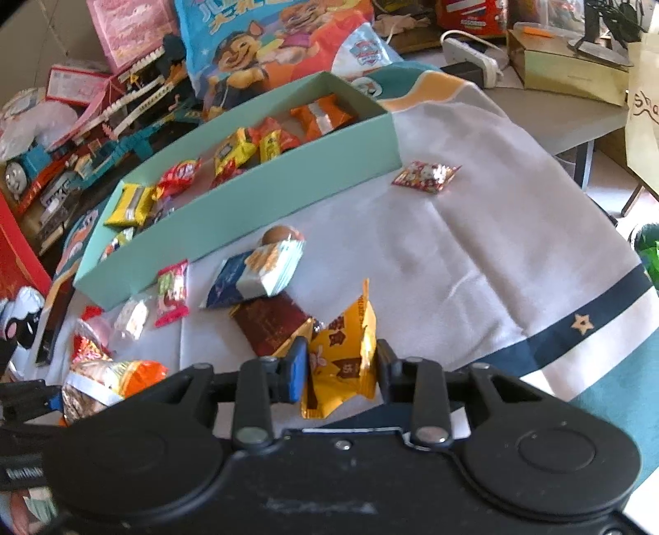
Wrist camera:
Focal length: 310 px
- sensor-to-point at x=226, y=459 distance (metres): 0.047
- more distant: the cartoon bag at x=268, y=54 or the point at x=169, y=99: point at x=169, y=99
- the small red packet at x=426, y=177 z distance from camera (metres): 0.241
- the yellow snack packet at x=346, y=350 depth value (metres): 0.125
- spatial distance the yellow snack packet at x=346, y=350 to the cartoon bag at x=268, y=54 (metres): 0.496
- the point at x=196, y=112 camera distance (metres): 0.521
